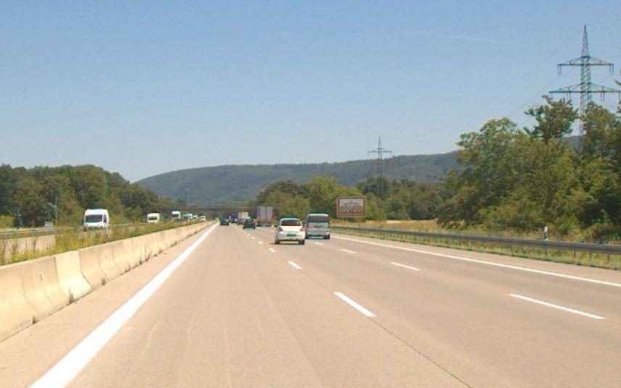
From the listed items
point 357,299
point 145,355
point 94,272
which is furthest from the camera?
point 94,272

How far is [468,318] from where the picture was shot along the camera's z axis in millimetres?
18248

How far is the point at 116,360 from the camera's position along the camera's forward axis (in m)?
12.5

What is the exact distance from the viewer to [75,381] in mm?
10779

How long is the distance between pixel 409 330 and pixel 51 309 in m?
5.67

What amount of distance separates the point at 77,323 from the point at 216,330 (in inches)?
87.9

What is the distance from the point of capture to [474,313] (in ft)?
62.7

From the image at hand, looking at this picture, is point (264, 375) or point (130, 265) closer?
point (264, 375)

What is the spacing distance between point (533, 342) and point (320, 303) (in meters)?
6.44

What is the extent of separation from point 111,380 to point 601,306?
1216 centimetres

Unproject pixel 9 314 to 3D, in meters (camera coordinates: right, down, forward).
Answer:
(-3.96, 1.51, 15.16)

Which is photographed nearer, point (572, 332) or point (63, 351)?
point (63, 351)

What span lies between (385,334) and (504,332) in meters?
1.75

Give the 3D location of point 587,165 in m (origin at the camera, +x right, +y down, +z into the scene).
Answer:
(18.17, -1.77, 77.78)

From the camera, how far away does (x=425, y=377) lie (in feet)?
37.2

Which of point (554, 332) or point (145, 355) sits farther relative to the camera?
point (554, 332)

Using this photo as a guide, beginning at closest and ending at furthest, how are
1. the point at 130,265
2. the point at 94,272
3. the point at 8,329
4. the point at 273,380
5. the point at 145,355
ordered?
the point at 273,380
the point at 145,355
the point at 8,329
the point at 94,272
the point at 130,265

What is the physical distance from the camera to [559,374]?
38.5 feet

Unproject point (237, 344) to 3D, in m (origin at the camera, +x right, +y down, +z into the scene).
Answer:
(-0.88, 1.73, 14.09)

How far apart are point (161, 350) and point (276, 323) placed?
3.72 m

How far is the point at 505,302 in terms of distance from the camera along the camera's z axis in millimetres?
21906

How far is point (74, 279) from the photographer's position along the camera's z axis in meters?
22.1

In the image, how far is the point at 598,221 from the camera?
69975mm
